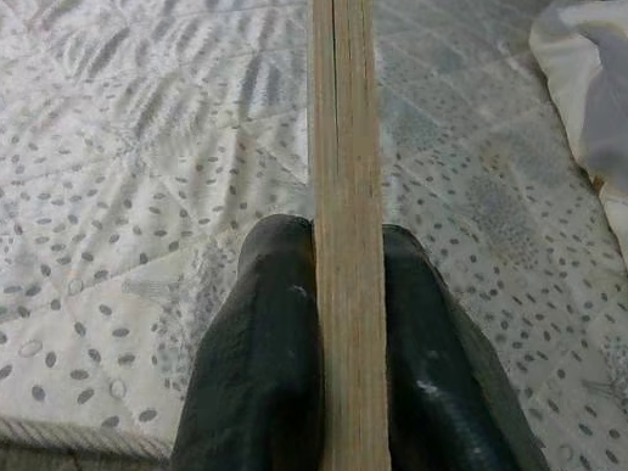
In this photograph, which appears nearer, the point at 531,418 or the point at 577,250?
the point at 531,418

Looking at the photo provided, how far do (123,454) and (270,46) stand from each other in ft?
1.403

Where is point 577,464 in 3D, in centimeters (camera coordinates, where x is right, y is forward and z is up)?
(14.6, 28.5, -12.7)

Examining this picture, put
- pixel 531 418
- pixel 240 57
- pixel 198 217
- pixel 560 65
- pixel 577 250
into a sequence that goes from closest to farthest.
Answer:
pixel 531 418 → pixel 198 217 → pixel 577 250 → pixel 240 57 → pixel 560 65

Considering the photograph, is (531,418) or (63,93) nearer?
(531,418)

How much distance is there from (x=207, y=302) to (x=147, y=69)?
25.7 cm

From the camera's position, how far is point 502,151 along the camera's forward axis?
50.8cm

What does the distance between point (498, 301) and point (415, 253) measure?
0.302 meters

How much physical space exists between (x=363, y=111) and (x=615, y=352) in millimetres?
364

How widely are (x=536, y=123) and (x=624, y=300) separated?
24.4cm

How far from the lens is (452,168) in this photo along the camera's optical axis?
0.456m

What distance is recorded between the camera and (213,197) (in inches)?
13.80

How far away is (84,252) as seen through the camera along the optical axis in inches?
11.56

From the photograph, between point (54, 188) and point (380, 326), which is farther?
point (54, 188)

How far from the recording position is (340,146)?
0.239 ft

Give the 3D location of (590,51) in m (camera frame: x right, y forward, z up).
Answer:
(0.298, 0.533, 0.199)

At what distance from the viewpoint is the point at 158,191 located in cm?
34.2

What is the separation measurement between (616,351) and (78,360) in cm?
35.2

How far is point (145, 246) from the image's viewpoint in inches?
12.12

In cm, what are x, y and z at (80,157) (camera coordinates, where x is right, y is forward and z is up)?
(-16.7, 34.6, 5.6)

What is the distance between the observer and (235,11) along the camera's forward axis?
0.566 metres

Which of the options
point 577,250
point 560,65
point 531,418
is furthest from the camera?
point 560,65

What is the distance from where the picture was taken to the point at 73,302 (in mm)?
272
